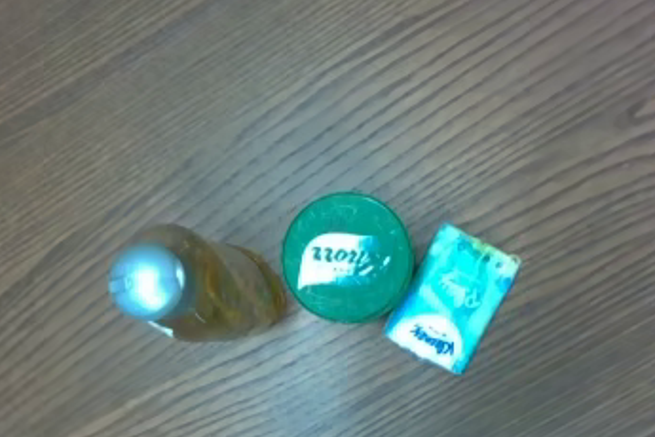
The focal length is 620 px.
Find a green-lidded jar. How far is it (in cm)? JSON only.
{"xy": [346, 259], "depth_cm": 29.7}
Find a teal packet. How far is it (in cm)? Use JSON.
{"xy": [456, 299], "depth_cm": 34.6}
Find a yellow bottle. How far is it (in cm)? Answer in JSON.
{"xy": [192, 285], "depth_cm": 24.0}
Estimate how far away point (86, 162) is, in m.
0.419
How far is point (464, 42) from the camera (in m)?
0.374
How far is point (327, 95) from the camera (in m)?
0.389
